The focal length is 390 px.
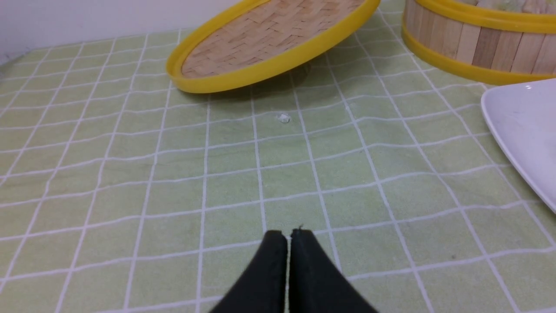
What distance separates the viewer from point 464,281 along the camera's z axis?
9.77 inches

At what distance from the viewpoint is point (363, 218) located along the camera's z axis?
0.291 metres

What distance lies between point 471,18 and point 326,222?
0.250 m

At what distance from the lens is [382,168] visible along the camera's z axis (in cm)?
32.7

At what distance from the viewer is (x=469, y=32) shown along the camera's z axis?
15.17 inches

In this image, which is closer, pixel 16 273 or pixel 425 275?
pixel 425 275

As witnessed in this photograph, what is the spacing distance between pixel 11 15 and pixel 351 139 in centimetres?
52.0

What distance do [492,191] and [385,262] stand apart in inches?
4.17

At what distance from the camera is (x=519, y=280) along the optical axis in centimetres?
24.4

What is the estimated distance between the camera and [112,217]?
317 millimetres

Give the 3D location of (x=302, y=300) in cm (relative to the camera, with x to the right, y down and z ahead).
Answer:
(0.5, 3.0, 8.4)

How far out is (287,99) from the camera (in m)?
0.419

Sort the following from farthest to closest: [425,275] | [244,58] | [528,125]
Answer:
1. [244,58]
2. [528,125]
3. [425,275]

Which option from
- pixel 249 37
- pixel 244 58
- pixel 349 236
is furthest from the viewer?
pixel 249 37

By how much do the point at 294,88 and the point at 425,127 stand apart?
14.5 centimetres

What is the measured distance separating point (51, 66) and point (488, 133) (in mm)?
537

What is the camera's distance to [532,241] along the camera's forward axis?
0.863 feet

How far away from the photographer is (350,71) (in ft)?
1.468

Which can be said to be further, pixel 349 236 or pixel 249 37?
pixel 249 37

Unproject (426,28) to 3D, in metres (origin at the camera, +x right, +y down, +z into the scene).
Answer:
(0.159, -0.144, 0.427)

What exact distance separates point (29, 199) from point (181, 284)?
178 millimetres

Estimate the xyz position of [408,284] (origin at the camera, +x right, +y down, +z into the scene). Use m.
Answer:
(0.081, 0.078, 0.250)

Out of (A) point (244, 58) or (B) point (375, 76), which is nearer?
(B) point (375, 76)
